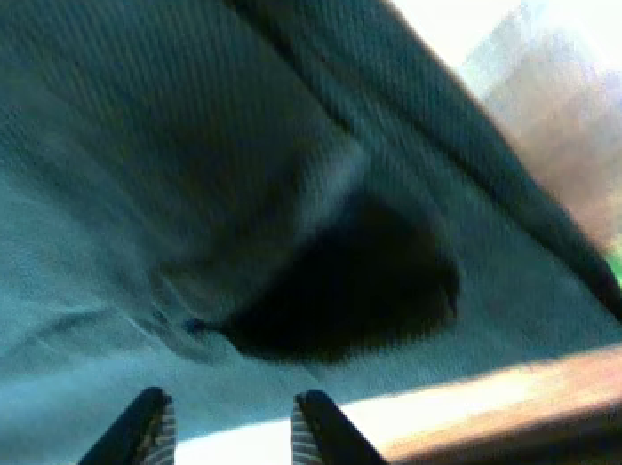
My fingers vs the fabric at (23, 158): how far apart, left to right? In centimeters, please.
Best guess: 3.4 cm to the left.
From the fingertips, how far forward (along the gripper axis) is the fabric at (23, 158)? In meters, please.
Estimated 0.018 m.
